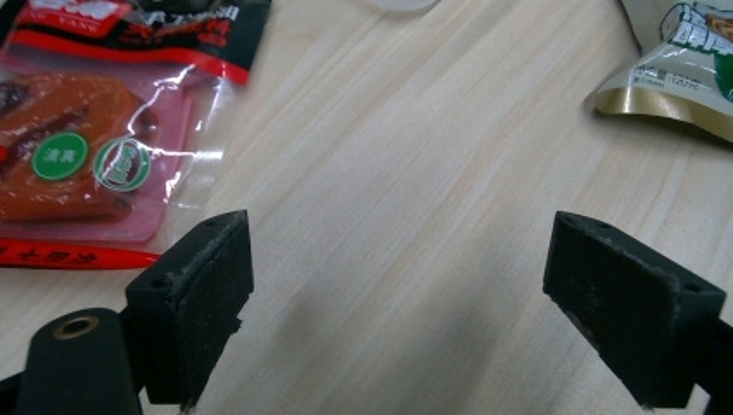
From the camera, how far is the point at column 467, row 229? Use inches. 5.2 inches or so.
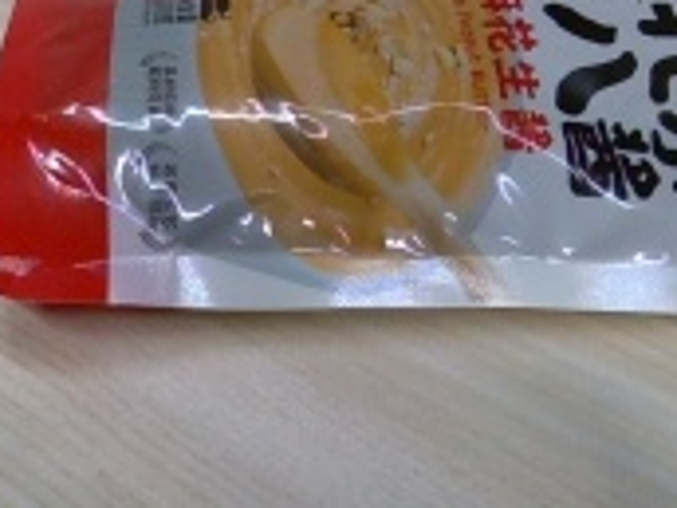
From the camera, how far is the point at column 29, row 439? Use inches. 4.7 inches or so.
